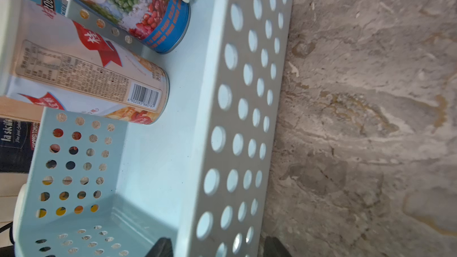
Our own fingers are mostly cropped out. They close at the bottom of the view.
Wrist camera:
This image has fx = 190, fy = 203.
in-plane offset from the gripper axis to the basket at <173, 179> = 4.7 centimeters to the left; 2.7 centimeters down
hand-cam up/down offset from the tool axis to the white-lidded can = 7.3 centimeters up
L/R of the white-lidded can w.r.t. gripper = left
